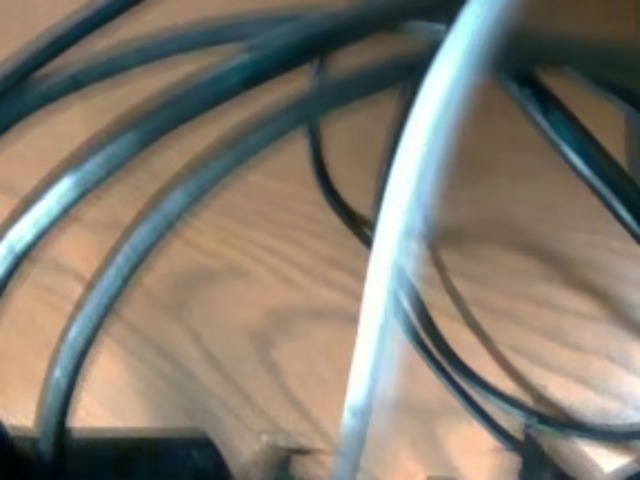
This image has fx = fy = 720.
Please report the distance between the lens and point (278,232). No need to be exact.
Answer: roughly 34 centimeters
Please report the distance between the lens and point (216,316). No need to be exact.
Answer: roughly 40 centimeters
Please report the distance between the lens and point (494,290). No need to be exact.
Answer: roughly 25 centimeters
Please report the distance between the lens and point (447,456). No need to be exact.
Answer: roughly 27 centimeters
Please report the distance between the lens and point (3,56). No need to be exact.
Answer: roughly 64 centimeters
